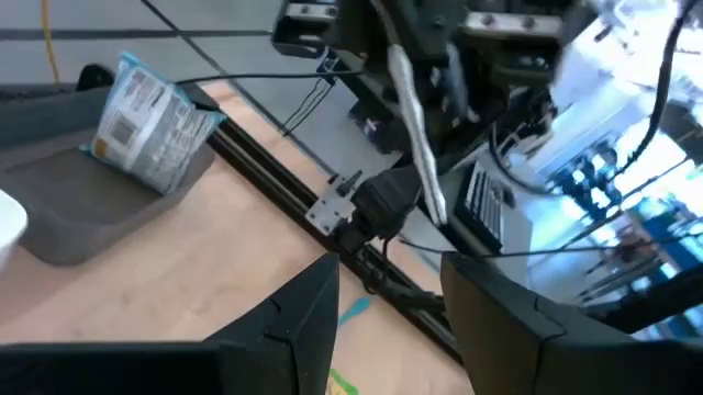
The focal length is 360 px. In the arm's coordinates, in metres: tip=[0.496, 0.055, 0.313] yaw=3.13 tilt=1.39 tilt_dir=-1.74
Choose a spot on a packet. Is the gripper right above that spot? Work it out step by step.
Packet: at (148, 115)
Spot straight below the gripper: below the image
Error right in the image ≈ -0.145 m
Error up in the image ≈ 0.293 m
Image right, in the arm's axes = (cos(yaw), sin(yaw)) = (cos(3.13), sin(3.13)) = (-1.000, 0.012)
Image up, in the arm's axes = (-sin(yaw), cos(yaw)) = (-0.012, -1.000)
Move = error right × image right + error up × image up = -0.145 × (-1.000, 0.012) + 0.293 × (-0.012, -1.000) = (0.141, -0.295) m
Goal = tip + move = (0.496, 0.055) + (0.141, -0.295) = (0.637, -0.240) m
Distance to move = √(0.141² + (-0.295)²) = 0.327 m
Lined up (within 0.02 m)? 0.327 ≥ 0.02, so no
